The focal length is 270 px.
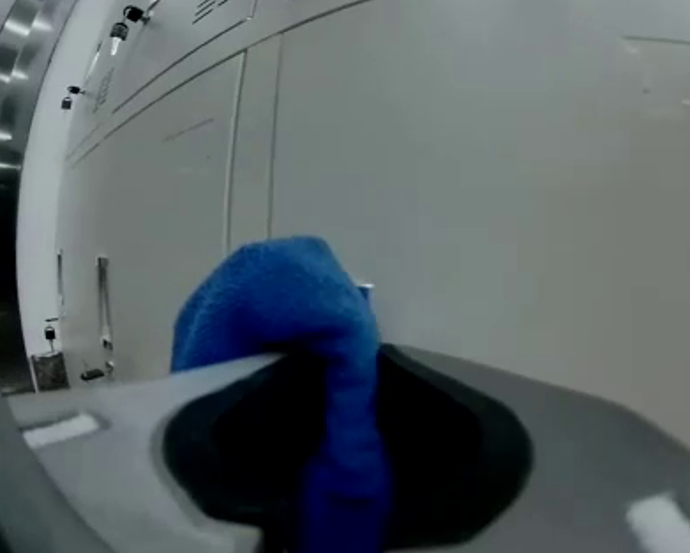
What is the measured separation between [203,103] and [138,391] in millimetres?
182

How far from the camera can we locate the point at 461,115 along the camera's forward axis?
0.286 ft

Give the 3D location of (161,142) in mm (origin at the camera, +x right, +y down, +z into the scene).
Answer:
(-153, -102, 174)

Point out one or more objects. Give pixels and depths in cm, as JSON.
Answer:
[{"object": "pale door", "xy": [525, 152], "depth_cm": 8.0}, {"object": "cloth", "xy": [286, 295], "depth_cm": 9.4}]

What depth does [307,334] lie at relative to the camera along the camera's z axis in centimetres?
9.6

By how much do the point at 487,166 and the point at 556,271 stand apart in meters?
0.047

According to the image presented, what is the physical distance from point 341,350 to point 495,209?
0.252 feet

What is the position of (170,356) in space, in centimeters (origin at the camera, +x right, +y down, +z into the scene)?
(-13.4, 6.7, 19.0)

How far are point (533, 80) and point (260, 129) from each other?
0.137m

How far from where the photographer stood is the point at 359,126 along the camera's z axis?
0.106 metres

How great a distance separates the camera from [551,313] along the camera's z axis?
86 mm

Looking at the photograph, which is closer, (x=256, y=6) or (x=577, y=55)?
(x=577, y=55)

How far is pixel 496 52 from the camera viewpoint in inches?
2.97

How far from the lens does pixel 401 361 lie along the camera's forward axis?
0.309 feet

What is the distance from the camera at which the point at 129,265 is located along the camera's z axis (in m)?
0.209

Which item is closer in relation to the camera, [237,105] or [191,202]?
[237,105]

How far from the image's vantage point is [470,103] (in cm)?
8.5
